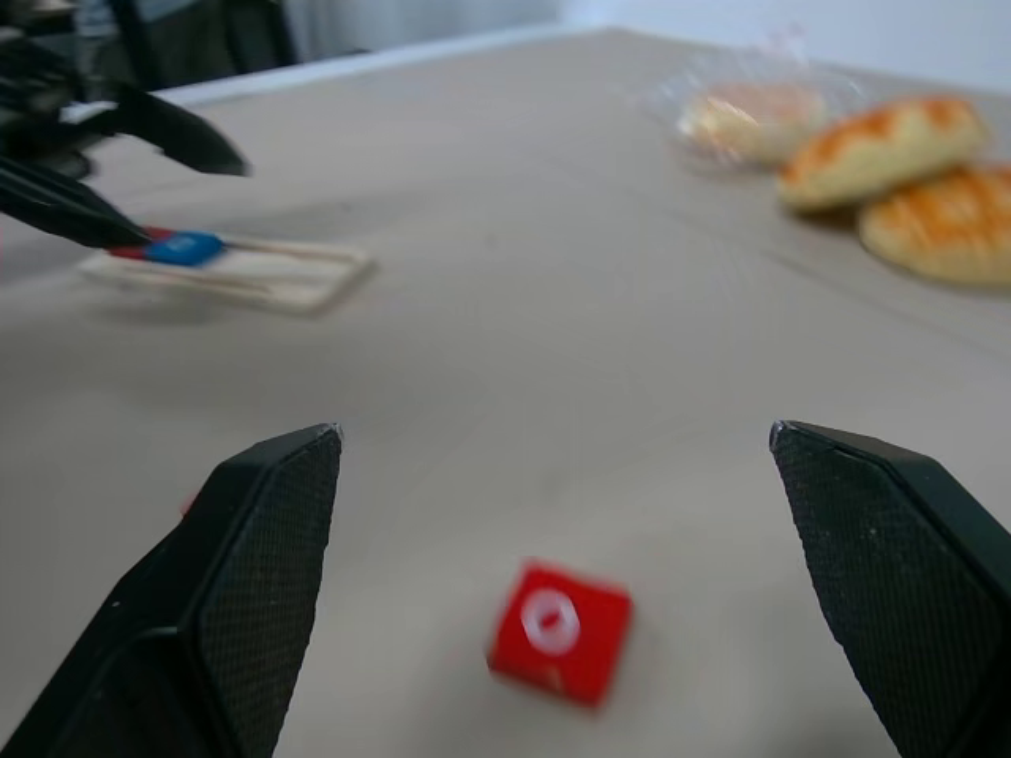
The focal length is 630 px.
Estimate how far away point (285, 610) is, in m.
0.074
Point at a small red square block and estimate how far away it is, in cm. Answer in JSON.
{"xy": [559, 638], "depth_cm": 14.9}
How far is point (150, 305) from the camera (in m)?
0.317
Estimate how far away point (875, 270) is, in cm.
28.1
